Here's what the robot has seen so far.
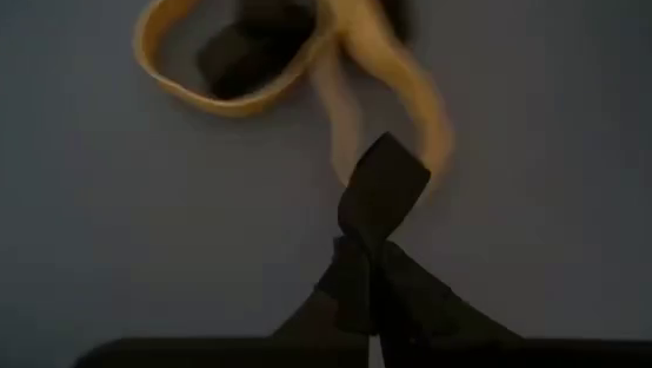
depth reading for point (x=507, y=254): 16.9 centimeters
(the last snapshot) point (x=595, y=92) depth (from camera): 17.8 centimeters
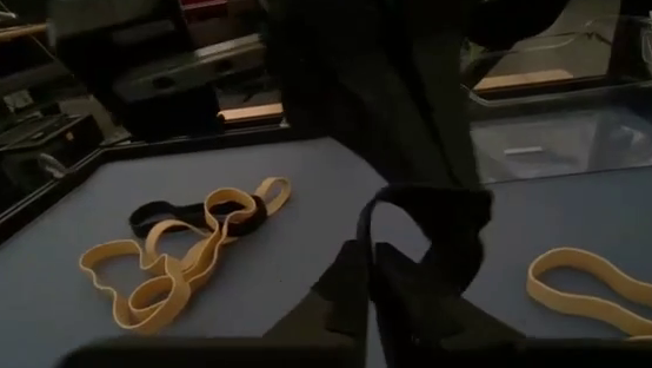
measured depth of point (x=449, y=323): 6.1 centimeters
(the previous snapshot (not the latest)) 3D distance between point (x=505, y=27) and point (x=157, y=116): 17.0 centimeters
